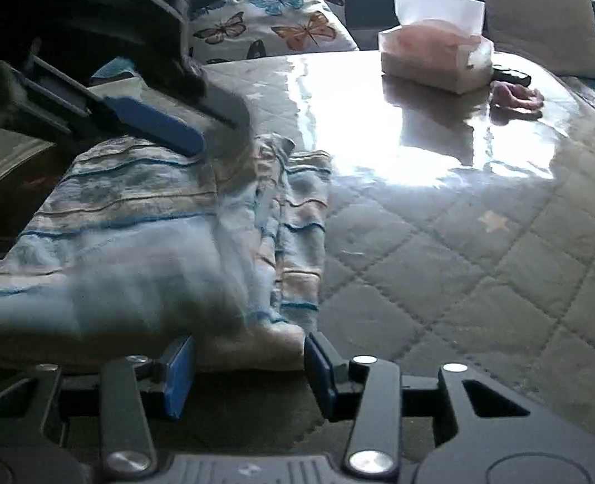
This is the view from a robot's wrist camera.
**How far do you reckon the quilted cover at <472, 245> is from pixel <433, 279>? Give it in metres. Number only.**
0.041

**Between pixel <387, 357> and the quilted cover at <472, 245>, which is at greater depth?**
quilted cover at <472, 245>

**How far apart are pixel <537, 101> and pixel <387, 357> in real space, point to point? Give it in metres. Number only.**
0.369

**what is distance of pixel <433, 279> to the camera
Give it in metres. Number only.**
0.222

**Let me check the distance from pixel <389, 92> to pixel <540, 307>. Give it in metres. Number only.**
0.322

**What's the depth to pixel <535, 272>? Give it in metres. Number only.**
0.216

**depth from camera for pixel <389, 92>
Give it in metres. Number only.**
0.444

